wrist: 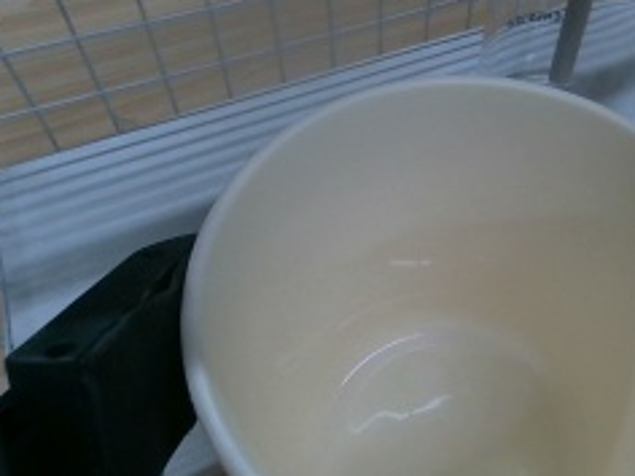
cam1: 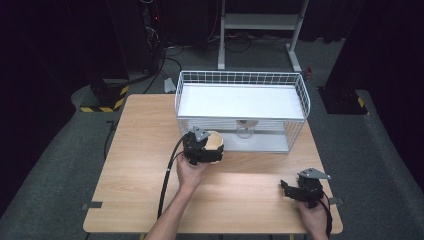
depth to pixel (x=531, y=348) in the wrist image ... 0.122 metres
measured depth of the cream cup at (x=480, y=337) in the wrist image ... 0.129 metres
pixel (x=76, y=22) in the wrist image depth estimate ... 0.344 metres
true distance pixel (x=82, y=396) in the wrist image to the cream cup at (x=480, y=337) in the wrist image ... 0.088 metres
